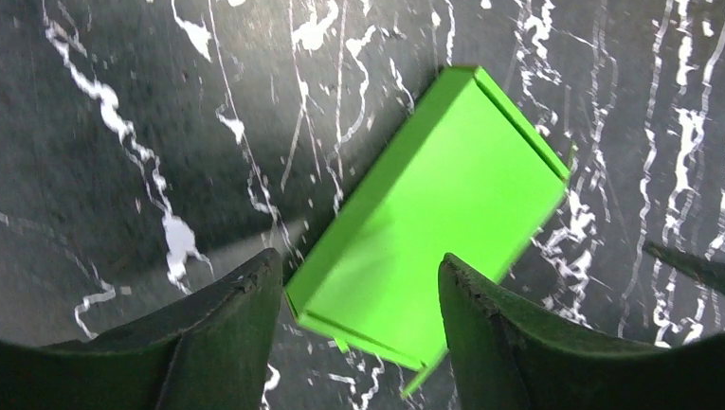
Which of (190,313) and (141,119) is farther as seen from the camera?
(141,119)

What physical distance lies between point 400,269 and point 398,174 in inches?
1.69

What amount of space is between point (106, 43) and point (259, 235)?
0.089m

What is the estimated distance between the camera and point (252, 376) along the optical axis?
0.109 meters

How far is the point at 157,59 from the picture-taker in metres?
0.141

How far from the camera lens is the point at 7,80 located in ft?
0.419

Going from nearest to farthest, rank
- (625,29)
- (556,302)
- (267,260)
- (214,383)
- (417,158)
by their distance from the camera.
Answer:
1. (214,383)
2. (267,260)
3. (417,158)
4. (625,29)
5. (556,302)

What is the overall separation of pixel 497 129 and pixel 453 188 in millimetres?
32

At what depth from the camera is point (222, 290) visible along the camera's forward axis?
3.90 inches

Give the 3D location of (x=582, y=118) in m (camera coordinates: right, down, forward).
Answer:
(0.124, -0.049, 0.229)

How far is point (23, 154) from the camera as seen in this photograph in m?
0.136

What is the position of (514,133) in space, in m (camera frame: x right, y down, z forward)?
(0.067, -0.031, 0.180)

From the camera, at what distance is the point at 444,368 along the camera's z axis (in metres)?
0.256

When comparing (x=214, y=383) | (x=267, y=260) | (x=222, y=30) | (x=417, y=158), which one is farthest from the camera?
(x=417, y=158)

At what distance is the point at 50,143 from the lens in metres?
0.138

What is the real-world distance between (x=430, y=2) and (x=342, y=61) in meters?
0.046

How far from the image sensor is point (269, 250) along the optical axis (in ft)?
0.447

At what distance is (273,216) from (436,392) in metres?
0.166

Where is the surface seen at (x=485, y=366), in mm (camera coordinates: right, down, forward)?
(27, 36, 90)

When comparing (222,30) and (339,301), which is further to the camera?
(339,301)

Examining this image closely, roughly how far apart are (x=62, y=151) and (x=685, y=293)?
44.3cm

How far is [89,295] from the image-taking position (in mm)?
159
